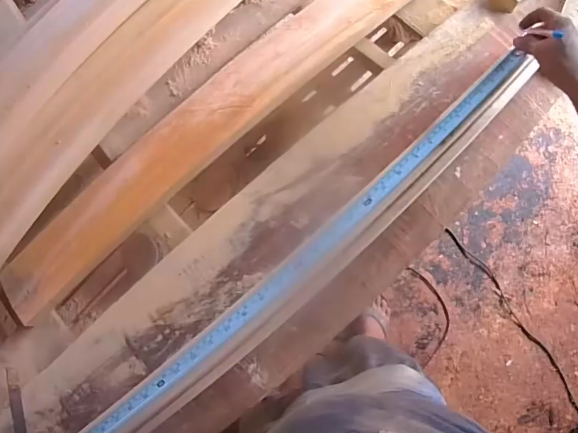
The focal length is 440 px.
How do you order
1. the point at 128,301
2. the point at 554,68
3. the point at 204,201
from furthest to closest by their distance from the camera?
the point at 204,201, the point at 128,301, the point at 554,68

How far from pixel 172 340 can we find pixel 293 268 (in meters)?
0.207

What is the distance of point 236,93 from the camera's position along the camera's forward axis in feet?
1.967

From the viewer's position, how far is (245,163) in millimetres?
962

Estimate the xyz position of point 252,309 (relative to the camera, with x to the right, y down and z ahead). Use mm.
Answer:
(-39, 96, 444)

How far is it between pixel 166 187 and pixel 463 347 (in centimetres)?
114.2

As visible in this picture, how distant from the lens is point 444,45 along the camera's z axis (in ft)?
1.977

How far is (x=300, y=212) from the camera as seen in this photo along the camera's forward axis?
568mm

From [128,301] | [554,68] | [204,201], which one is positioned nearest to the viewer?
[554,68]

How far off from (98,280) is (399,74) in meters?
0.746

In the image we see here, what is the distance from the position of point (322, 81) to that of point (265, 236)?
0.591 metres

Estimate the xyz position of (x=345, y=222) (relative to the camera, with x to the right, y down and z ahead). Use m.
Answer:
(0.060, 0.006, 0.460)

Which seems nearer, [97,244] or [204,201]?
[97,244]

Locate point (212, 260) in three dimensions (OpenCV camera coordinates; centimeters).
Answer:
(-9.9, 5.8, 56.0)

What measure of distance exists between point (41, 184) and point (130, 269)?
35.6cm

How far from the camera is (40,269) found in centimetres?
54.6

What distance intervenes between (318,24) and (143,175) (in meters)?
0.343

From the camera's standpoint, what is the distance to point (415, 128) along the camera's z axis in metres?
0.589

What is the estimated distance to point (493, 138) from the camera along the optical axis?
22.98 inches

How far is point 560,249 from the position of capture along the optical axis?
4.586 ft

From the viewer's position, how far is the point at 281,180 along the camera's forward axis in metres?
0.583

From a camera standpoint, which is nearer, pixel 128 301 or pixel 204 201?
pixel 128 301
